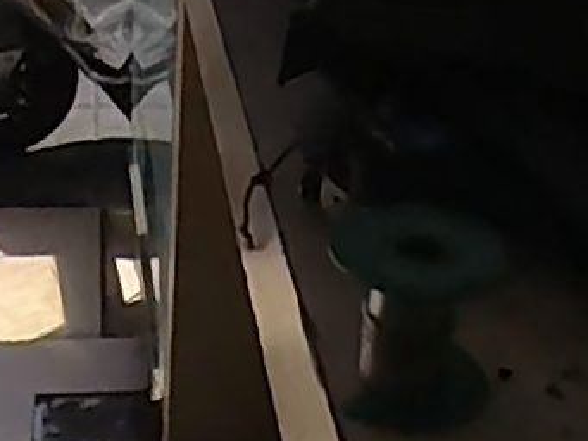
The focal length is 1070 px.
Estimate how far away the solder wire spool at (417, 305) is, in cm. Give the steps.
Edges: (414, 204), (414, 432)
Actual size ~ 9.3 cm
Size in pixels = 432 - 204 = 228 px
Distance = focal length * actual size / size in pixels = 1070 * 9.3 / 228 = 43.6 cm
